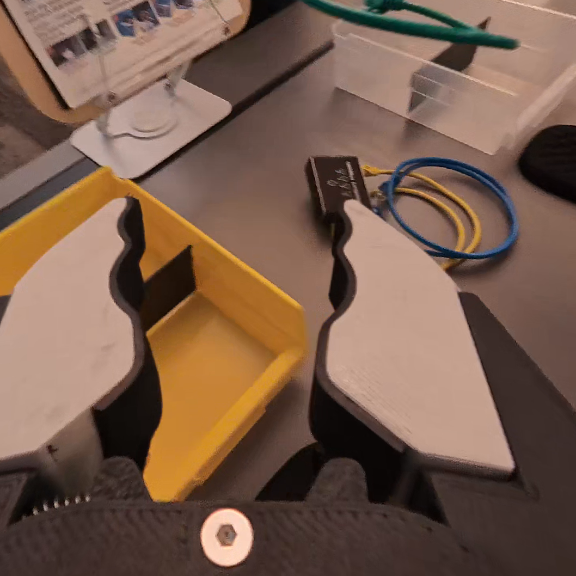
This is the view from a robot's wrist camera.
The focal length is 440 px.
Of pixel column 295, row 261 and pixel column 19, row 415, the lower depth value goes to pixel column 19, row 415.
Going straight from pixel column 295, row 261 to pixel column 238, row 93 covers 36 cm.
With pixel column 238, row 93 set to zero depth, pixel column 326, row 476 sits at -63 cm.
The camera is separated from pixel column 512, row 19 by 64 cm.
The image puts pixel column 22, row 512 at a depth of 6 cm.
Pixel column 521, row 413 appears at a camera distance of 8 cm.
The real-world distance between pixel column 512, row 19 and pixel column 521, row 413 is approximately 77 cm.
